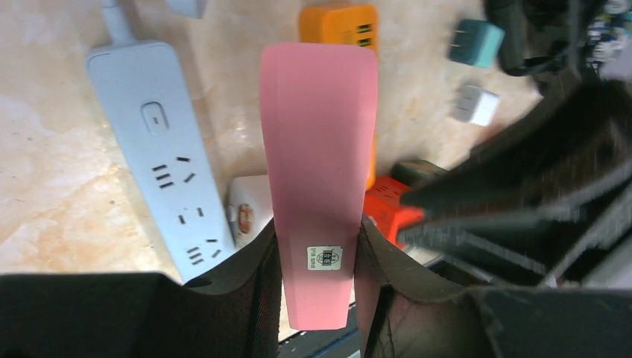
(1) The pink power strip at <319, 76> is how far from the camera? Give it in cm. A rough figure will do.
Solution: roughly 8 centimetres
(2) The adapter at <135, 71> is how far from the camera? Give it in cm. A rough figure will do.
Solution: roughly 16 centimetres
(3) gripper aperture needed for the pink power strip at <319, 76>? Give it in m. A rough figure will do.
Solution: roughly 0.03 metres
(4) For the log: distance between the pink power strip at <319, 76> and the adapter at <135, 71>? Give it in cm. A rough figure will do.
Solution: roughly 13 centimetres
